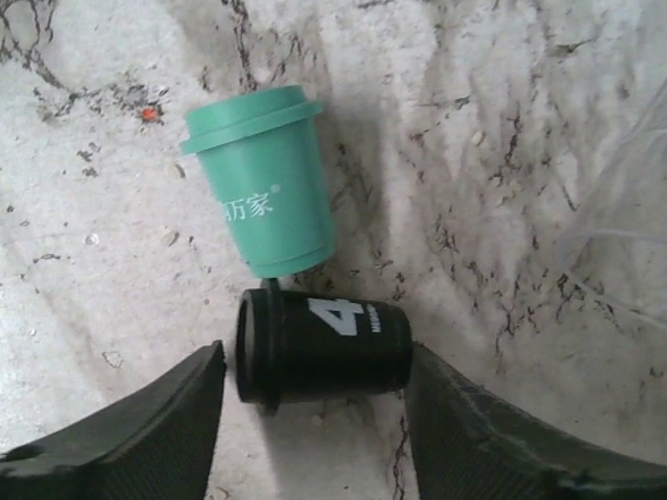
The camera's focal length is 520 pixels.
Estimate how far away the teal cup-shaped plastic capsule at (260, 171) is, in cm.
12.2
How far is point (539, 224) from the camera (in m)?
0.154
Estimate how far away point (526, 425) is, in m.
0.090
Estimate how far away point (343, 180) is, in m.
0.150
